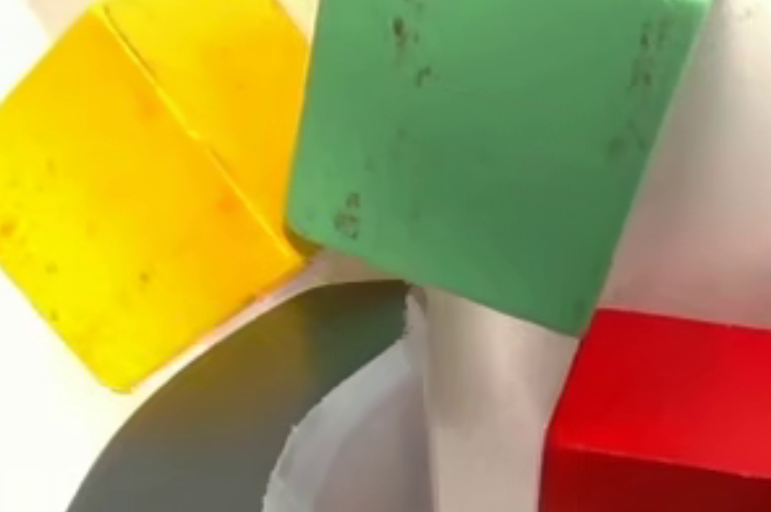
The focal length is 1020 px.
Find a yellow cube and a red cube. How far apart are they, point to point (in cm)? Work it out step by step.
Yellow cube: pixel (124, 163), depth ~ 12.7 cm
Red cube: pixel (699, 495), depth ~ 12.0 cm
Difference in the image plane ~ 8.1 cm
Depth difference = 12.7 - 12.0 = 0.7 cm
Distance = sqrt(difference in the image plane**2 + depth difference**2) = sqrt(8.1**2 + 0.7**2) = 8.1 cm
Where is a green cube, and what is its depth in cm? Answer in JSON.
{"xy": [490, 84], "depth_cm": 11.0}
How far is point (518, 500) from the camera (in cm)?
18.5
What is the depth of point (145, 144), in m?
0.12
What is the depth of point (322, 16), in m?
0.11
